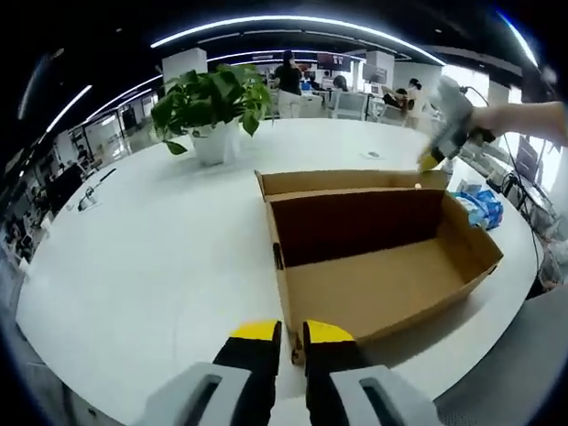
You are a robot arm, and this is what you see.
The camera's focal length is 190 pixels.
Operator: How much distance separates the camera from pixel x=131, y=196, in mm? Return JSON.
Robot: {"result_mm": 449}
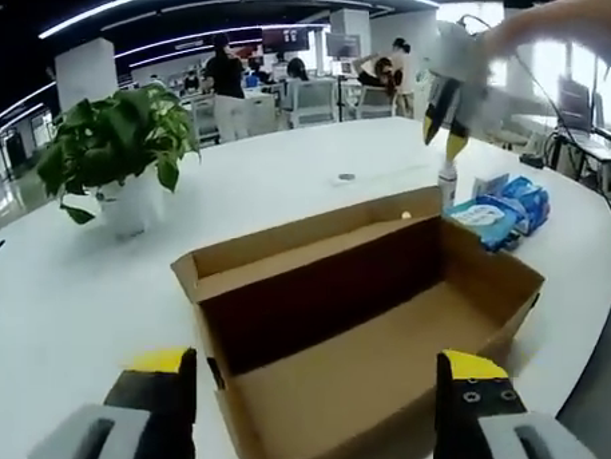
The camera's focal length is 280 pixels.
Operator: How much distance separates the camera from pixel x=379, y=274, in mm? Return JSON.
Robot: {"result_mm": 303}
